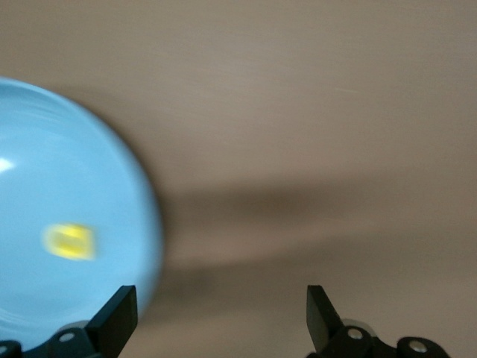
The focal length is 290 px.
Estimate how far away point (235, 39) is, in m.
0.194
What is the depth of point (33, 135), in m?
0.200
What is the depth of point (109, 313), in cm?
12.1
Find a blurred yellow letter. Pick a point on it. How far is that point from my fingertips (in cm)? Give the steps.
Where the fingertips would meet: at (222, 291), depth ≈ 16.4 cm
Blurred yellow letter: at (71, 241), depth ≈ 20.9 cm
Forward = object depth - fingertip depth = 20.9 - 16.4 = 4.5 cm
Right of the fingertips ≈ -11.3 cm
Down from the fingertips ≈ -1.9 cm
Distance = √(forward² + right² + down²) = √(4.5² + (-11.3)² + (-1.9)²) = 12.3 cm
